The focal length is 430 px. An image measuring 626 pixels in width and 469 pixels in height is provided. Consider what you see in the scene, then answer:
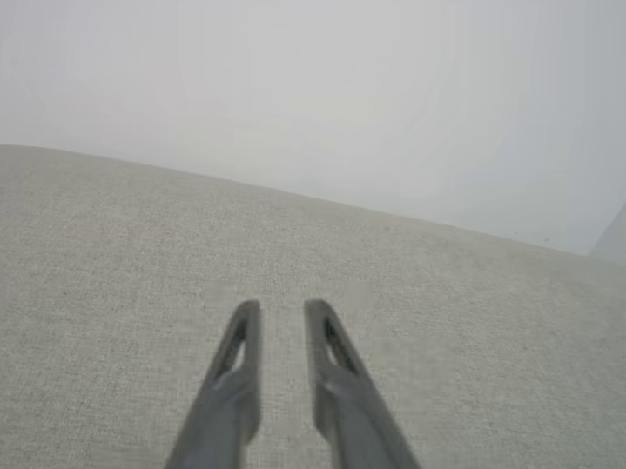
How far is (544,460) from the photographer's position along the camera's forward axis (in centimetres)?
26.2

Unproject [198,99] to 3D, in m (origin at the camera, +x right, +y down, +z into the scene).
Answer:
(-0.171, -0.202, 0.633)

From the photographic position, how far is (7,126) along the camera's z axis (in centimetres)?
61.2

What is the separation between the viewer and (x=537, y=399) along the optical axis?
0.301m

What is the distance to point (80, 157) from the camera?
49.2 cm

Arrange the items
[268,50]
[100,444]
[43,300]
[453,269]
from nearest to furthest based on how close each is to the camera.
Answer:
[100,444], [43,300], [453,269], [268,50]

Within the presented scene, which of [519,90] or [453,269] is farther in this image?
[519,90]

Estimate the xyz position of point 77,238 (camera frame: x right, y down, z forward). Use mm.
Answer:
(-187, 3, 330)

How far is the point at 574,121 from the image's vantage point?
726 millimetres

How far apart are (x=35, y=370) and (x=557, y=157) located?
0.805 meters

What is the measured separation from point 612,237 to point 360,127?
1.818 ft

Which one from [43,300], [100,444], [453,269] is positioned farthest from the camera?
[453,269]

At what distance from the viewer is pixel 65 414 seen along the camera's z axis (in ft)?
0.677

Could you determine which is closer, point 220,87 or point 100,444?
point 100,444

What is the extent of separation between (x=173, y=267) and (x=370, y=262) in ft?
0.584

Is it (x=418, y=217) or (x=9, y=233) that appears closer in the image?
(x=9, y=233)

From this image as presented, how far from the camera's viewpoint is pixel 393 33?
62.4 centimetres

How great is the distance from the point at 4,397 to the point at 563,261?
580 mm

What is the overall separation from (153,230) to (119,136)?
0.353 meters

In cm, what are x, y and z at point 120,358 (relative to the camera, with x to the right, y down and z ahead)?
(-11.2, 7.2, 24.2)

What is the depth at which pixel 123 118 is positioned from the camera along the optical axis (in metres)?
0.631

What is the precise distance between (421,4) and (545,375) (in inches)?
20.23

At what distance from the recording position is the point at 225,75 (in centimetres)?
62.3
